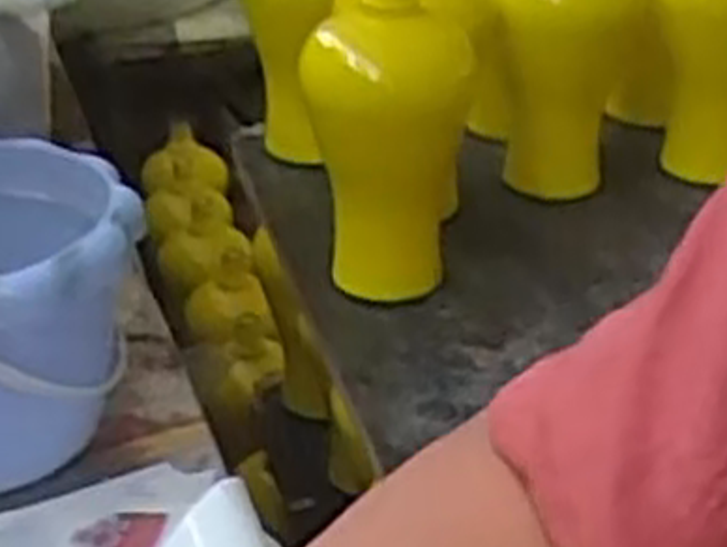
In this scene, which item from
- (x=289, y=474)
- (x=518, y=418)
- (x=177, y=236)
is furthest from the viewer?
(x=177, y=236)

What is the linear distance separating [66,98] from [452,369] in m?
0.328

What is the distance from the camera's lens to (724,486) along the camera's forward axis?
1.025 feet

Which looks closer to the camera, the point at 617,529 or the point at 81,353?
the point at 617,529

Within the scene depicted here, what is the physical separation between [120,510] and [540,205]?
0.562 meters

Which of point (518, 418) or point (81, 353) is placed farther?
point (81, 353)

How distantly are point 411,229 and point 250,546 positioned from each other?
0.474 metres

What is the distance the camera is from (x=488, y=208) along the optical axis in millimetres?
1090

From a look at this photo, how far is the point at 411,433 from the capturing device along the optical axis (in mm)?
839

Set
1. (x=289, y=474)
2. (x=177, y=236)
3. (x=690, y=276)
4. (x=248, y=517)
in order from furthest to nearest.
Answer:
(x=177, y=236) → (x=289, y=474) → (x=248, y=517) → (x=690, y=276)

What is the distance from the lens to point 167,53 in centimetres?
265.7

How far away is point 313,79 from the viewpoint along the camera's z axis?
2.930 ft

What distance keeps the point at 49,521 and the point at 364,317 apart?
349mm

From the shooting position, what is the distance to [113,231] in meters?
0.622

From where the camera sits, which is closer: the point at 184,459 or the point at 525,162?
the point at 184,459

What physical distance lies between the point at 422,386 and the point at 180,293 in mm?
874

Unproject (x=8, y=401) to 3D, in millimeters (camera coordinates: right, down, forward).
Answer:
(-142, 52, 600)

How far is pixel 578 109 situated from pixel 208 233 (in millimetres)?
860

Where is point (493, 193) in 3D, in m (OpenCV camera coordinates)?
(0.097, -0.059, 1.107)

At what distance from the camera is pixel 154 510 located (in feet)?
2.075

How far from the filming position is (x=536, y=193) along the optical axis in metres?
1.141

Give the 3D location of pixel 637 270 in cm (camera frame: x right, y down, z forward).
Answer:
(18.8, -0.2, 101.4)

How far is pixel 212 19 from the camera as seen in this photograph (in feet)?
8.840
